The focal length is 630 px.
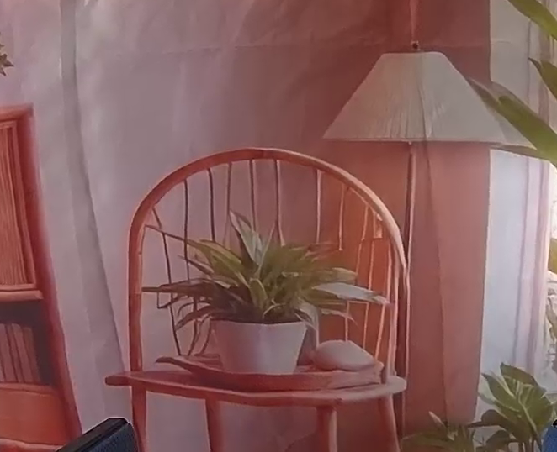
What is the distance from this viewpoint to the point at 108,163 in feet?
2.896

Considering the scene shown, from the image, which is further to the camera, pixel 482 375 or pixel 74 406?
pixel 74 406

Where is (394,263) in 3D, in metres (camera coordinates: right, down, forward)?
(0.160, 0.051, 0.865)

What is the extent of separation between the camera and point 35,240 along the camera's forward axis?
922 millimetres

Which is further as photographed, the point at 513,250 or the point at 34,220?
the point at 34,220

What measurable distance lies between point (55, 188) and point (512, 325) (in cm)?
70.1

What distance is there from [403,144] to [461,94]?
0.337 ft

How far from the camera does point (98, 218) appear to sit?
2.963 feet

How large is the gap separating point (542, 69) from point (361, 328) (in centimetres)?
44.4

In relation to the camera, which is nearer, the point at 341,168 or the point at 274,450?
the point at 341,168

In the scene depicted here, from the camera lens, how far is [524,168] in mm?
807

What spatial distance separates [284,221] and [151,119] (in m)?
0.235

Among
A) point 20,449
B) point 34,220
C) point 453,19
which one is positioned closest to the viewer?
point 453,19

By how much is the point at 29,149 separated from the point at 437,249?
0.613 m

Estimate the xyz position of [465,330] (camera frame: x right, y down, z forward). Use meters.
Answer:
(0.270, 0.150, 0.875)

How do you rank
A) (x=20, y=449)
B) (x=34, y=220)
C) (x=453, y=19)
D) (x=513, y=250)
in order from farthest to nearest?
(x=20, y=449) → (x=34, y=220) → (x=513, y=250) → (x=453, y=19)

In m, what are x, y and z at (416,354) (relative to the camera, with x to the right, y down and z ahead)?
(0.200, 0.188, 0.894)

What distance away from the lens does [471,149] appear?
812 mm

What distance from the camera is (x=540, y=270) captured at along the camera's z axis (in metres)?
0.835

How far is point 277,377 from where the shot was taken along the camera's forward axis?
925mm

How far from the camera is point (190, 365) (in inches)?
37.05

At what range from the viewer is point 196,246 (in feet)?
2.937

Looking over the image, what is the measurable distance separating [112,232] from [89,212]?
0.045 m
